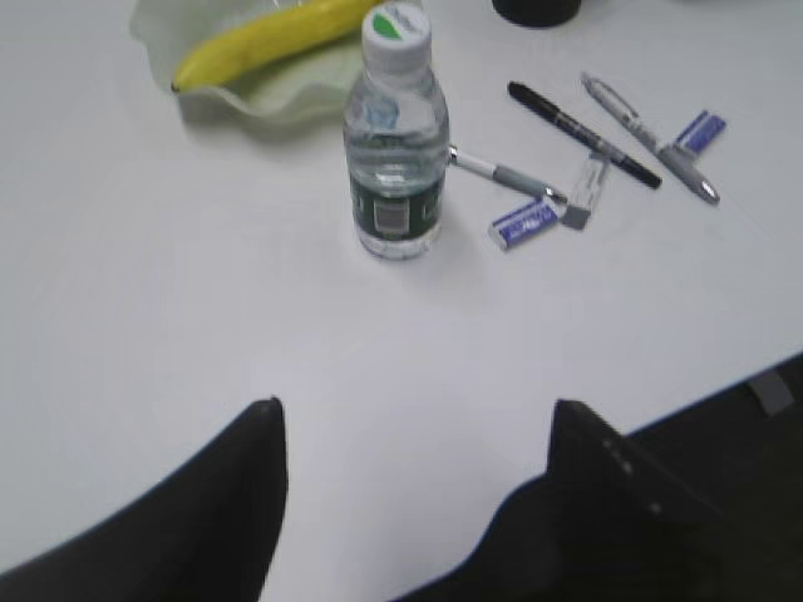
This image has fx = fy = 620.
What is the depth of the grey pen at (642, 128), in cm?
48.4
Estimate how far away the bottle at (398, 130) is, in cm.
32.8
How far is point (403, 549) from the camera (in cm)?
32.8
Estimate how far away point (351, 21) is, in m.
0.49
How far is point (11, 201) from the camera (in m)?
0.44
